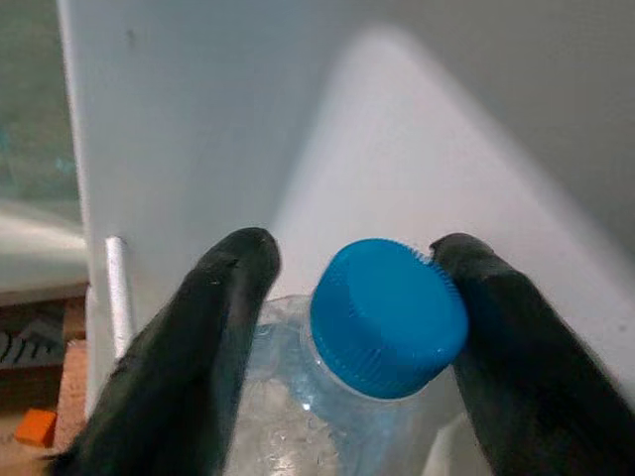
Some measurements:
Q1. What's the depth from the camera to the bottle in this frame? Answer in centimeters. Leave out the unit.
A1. 9.2

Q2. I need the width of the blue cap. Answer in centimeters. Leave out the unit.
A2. 2.9

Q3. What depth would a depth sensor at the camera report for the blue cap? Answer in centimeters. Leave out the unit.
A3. 7.4

